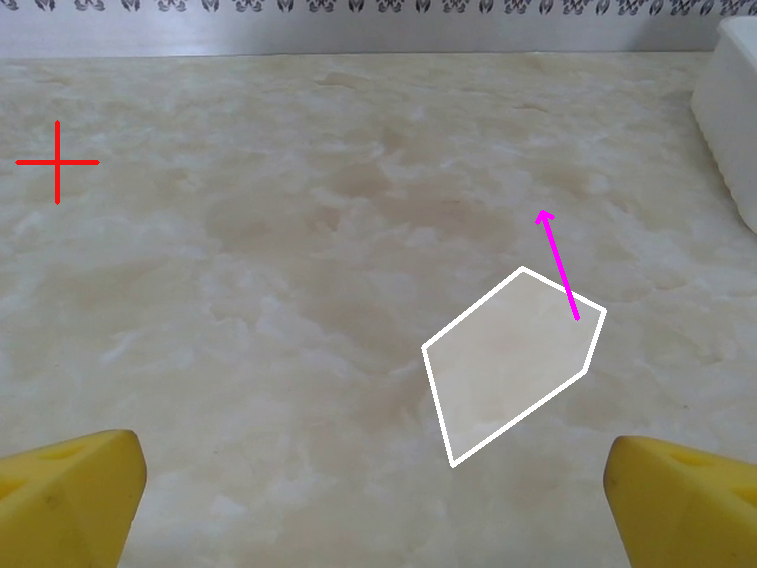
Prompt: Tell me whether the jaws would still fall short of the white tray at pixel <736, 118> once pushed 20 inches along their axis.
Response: no

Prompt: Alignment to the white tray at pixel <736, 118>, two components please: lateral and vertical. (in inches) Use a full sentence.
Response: Lining the jaws up with the white tray at pixel <736, 118> requires a translation of 9.2 inches right and 1.5 inches up.

